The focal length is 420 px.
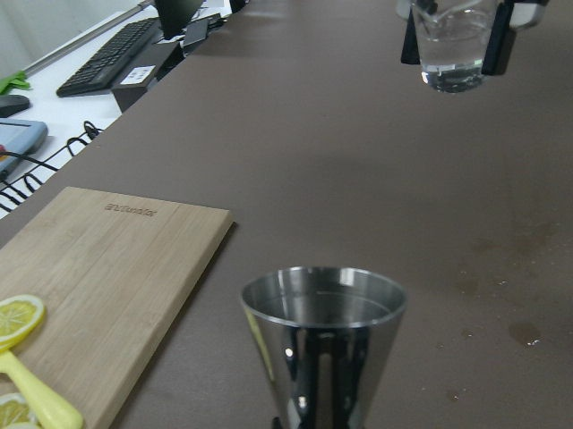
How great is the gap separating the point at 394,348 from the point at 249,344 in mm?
119

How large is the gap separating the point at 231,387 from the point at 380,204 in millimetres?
242

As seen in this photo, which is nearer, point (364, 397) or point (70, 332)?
point (364, 397)

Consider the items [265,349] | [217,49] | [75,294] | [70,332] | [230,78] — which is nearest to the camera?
[265,349]

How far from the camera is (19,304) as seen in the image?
392 mm

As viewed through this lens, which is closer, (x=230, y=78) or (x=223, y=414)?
(x=223, y=414)

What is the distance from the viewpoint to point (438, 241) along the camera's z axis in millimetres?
404

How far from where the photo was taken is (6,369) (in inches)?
13.40

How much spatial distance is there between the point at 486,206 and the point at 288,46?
0.530 metres

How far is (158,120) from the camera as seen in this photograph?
0.663m

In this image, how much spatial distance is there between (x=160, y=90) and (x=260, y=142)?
28.1 centimetres

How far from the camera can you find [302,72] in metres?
0.710

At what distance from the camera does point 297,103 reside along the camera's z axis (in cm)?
63.7

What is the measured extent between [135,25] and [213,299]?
1.152m

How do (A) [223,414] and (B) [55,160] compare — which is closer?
(A) [223,414]

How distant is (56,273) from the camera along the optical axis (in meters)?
0.426

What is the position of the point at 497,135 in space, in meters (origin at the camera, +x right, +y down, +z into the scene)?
(0.258, -0.100, 0.510)

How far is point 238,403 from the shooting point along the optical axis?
12.51 inches

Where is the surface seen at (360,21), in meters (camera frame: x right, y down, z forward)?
(0.148, -0.393, 0.838)

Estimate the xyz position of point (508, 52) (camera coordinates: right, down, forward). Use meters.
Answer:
(0.121, -0.090, 0.227)

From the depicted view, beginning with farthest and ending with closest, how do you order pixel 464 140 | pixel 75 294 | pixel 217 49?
1. pixel 217 49
2. pixel 464 140
3. pixel 75 294

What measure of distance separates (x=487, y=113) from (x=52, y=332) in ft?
1.828

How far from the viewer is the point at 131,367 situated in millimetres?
336
